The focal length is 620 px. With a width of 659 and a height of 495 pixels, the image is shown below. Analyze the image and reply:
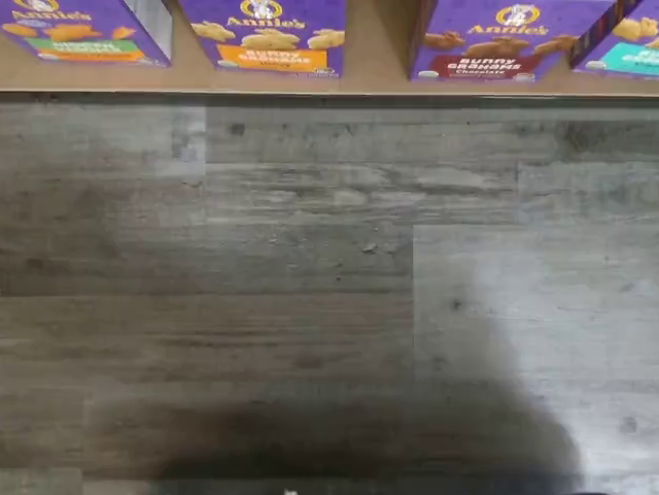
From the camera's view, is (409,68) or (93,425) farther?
(93,425)

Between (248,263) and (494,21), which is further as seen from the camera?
(248,263)

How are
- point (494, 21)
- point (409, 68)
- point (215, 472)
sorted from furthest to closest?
point (215, 472)
point (409, 68)
point (494, 21)

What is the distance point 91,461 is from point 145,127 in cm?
39.6

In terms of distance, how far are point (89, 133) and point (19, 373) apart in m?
0.293

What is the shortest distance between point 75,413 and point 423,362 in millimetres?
412

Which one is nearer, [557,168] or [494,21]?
[494,21]

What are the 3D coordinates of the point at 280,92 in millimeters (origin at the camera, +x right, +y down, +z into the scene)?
(-63, -181, 679)

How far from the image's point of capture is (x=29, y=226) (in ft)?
2.419

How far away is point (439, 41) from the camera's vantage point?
56.6 centimetres

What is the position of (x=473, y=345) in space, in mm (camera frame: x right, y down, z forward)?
(160, 103, 736)

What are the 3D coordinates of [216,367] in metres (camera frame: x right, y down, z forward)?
(-0.143, 0.128, 0.733)

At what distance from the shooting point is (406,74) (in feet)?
2.228

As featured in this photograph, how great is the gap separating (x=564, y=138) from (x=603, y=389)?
11.79 inches

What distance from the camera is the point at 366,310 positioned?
2.416ft

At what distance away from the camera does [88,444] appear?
72.9 centimetres

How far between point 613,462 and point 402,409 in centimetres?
25.4

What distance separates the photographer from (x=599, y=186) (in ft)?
2.441

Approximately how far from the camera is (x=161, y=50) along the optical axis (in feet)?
2.071

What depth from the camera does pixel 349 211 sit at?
0.741 meters

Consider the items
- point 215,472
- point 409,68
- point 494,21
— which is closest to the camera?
point 494,21

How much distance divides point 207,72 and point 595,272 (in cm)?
50.1

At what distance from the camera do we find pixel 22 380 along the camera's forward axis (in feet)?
2.399
